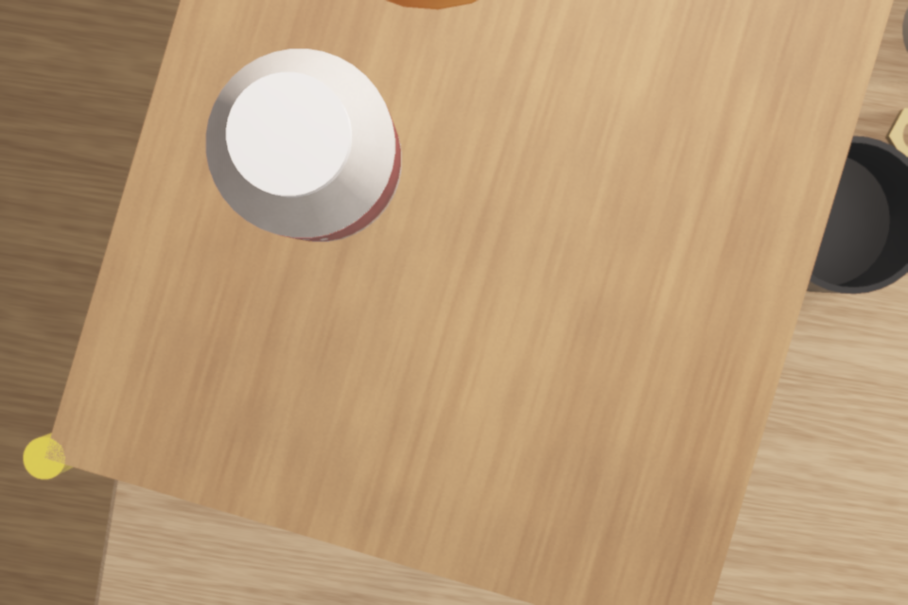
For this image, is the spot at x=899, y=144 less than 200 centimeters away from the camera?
Yep.
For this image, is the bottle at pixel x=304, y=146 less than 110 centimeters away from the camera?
Yep.
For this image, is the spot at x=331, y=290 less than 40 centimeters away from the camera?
Nope.
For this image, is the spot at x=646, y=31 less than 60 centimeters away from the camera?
Nope.
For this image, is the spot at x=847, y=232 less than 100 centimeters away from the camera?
Nope.
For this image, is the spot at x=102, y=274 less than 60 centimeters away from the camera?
Nope.
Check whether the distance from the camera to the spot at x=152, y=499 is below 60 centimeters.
Nope.
